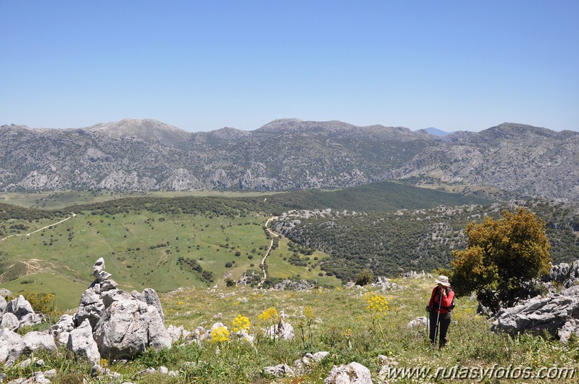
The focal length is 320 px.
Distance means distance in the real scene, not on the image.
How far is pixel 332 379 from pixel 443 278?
6.71 m

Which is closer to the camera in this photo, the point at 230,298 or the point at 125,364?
the point at 125,364

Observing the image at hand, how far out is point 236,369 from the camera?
1027 centimetres

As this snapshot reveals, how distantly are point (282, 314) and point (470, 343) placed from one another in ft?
43.8

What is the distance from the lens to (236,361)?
421 inches

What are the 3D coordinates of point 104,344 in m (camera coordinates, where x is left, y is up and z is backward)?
(6.88, -5.68, -11.97)

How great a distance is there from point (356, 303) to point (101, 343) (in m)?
21.7

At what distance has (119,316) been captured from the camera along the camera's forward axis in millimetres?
12656

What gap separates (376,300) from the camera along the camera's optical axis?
15.3 meters

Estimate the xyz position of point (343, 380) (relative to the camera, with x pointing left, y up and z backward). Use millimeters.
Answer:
(-1415, -4896, -8367)

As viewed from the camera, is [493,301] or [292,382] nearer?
[292,382]

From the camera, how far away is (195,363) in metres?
10.9

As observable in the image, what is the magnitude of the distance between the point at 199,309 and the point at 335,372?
2412 cm

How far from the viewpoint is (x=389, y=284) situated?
37312 mm

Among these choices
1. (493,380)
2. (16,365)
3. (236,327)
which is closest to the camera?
(493,380)

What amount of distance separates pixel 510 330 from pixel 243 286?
39405 millimetres

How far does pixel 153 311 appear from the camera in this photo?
13.3m

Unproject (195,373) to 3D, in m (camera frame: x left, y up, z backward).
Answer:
(2.99, -5.76, -10.20)

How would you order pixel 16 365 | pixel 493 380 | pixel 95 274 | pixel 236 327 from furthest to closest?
pixel 95 274 → pixel 236 327 → pixel 16 365 → pixel 493 380

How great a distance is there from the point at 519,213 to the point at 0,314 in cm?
3594

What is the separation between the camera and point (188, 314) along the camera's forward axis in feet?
90.9

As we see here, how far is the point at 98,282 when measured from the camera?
818 inches

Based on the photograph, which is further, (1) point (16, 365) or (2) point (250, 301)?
(2) point (250, 301)
